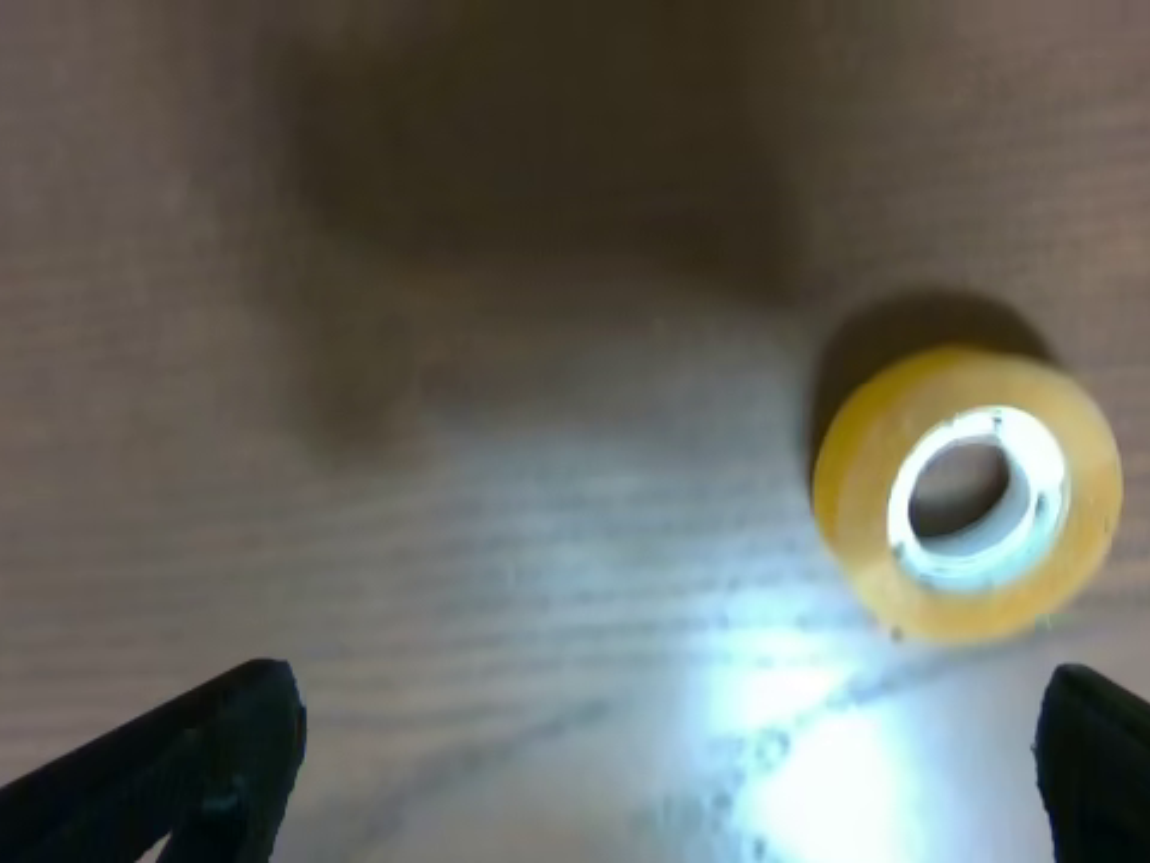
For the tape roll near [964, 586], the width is 56mm.
